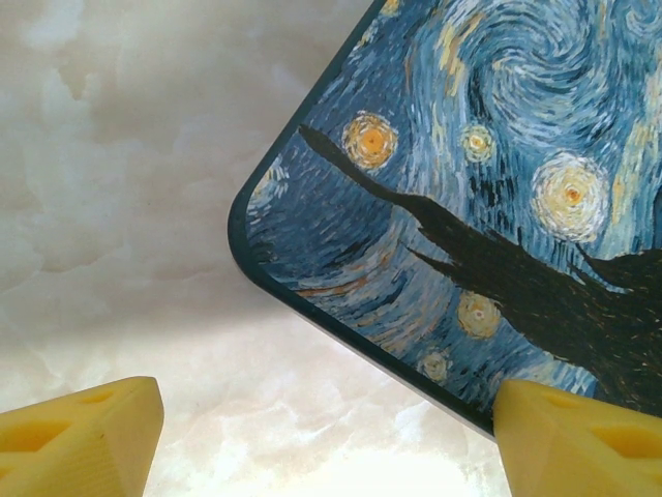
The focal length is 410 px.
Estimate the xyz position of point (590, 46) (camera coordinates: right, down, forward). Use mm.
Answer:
(104, -80, 157)

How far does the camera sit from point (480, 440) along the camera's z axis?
172 mm

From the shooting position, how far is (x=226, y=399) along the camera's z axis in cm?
15.1

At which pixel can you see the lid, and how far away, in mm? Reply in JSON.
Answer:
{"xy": [497, 208], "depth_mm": 147}

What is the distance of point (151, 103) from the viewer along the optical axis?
0.154m

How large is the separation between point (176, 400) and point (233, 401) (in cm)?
2.0

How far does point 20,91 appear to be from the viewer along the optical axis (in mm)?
144

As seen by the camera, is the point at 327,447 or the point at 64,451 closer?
the point at 64,451

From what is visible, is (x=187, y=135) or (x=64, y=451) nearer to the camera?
(x=64, y=451)

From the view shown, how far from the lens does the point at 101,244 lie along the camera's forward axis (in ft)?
0.479

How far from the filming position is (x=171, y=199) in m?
0.153

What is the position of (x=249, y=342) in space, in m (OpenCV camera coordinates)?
(-0.028, 0.034, 0.155)

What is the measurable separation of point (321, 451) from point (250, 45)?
0.164m

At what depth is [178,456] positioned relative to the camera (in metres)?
0.146

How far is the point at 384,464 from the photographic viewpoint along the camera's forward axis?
6.38 inches

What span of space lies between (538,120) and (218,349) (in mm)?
148
